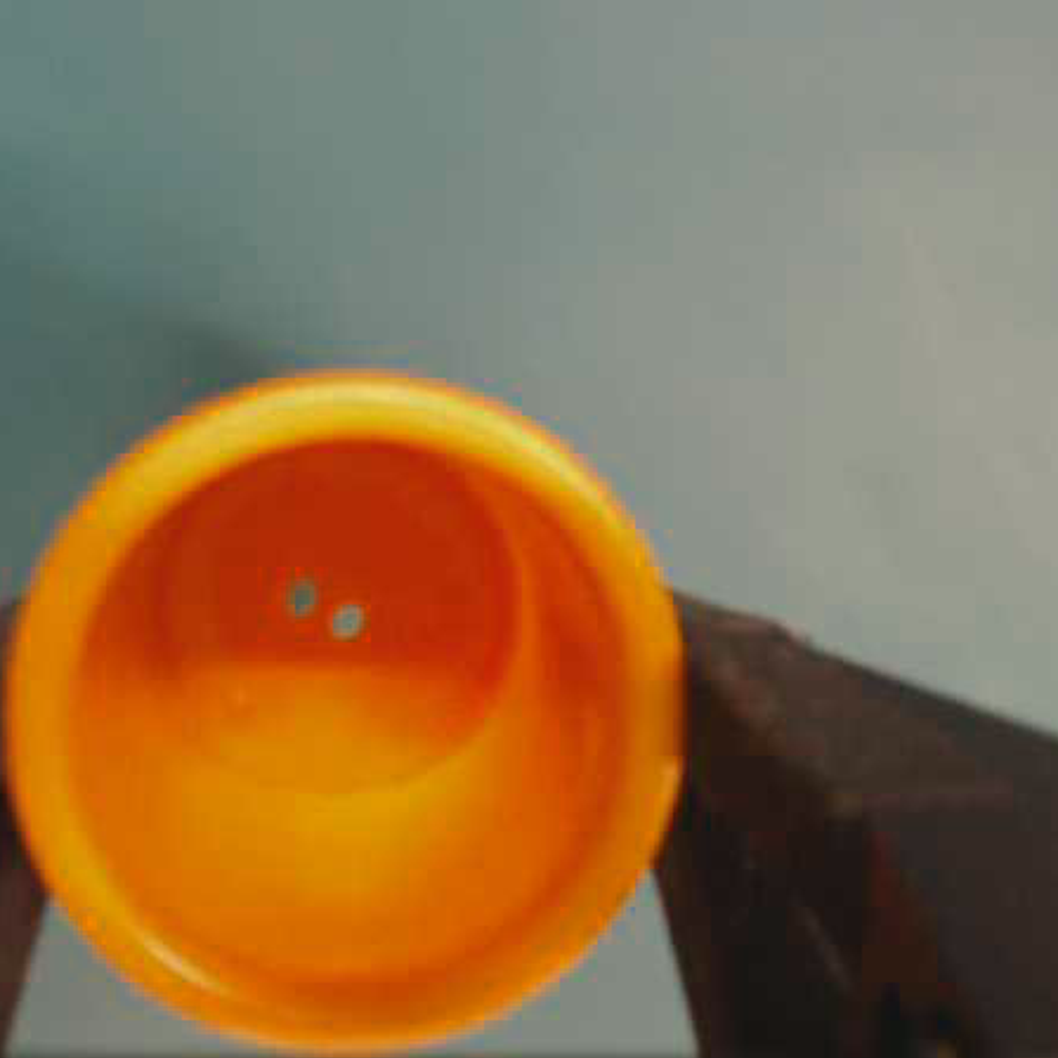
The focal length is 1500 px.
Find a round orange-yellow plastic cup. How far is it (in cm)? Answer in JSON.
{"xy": [289, 863], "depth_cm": 14.7}
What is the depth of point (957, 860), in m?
0.084
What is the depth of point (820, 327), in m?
0.218
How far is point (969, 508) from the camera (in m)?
0.228
